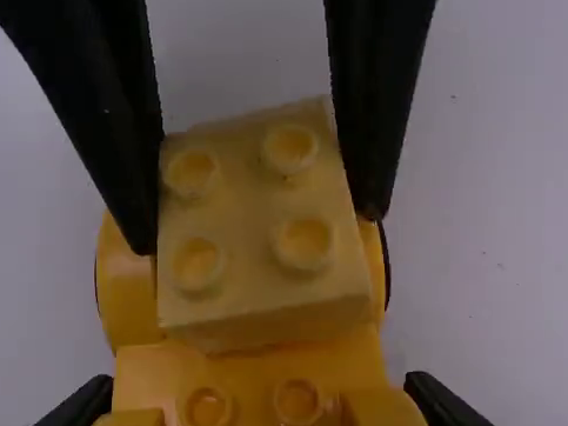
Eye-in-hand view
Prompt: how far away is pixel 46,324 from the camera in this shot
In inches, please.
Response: It's 4.5 in away.

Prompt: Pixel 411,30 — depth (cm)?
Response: Estimated at 6.3 cm.

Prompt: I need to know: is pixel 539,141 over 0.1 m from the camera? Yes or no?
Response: Yes

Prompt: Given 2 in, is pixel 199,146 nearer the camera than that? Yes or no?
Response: No

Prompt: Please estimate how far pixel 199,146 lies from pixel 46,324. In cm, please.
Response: Roughly 6.9 cm.

